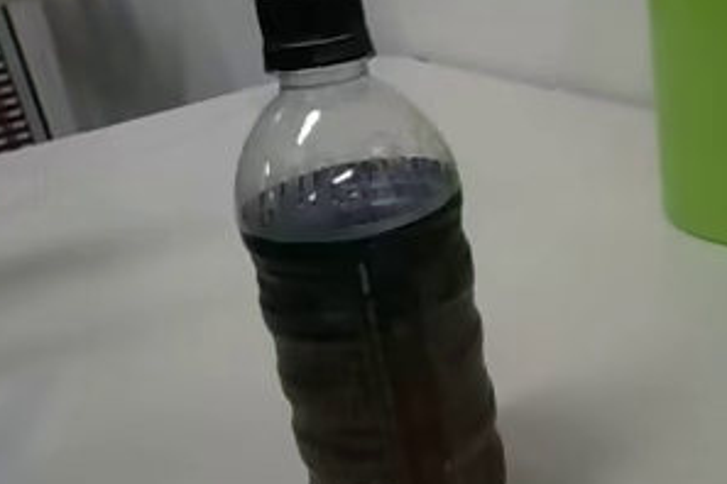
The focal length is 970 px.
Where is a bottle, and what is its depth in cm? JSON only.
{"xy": [375, 299], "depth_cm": 27.7}
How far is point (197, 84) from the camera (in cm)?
164.1
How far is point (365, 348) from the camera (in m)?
0.28
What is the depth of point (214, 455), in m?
0.40
